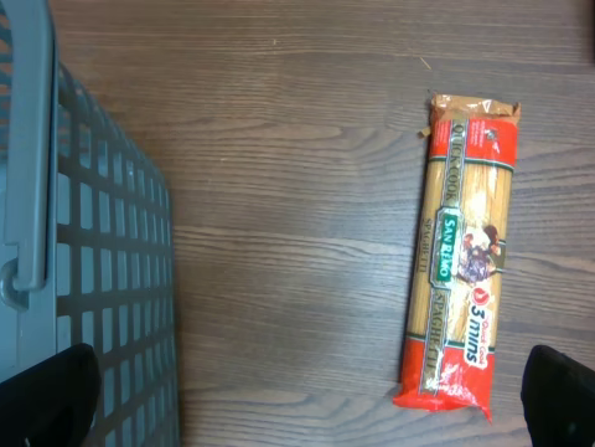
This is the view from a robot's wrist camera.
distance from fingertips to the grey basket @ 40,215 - 14 cm.
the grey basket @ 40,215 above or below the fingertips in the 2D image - Above.
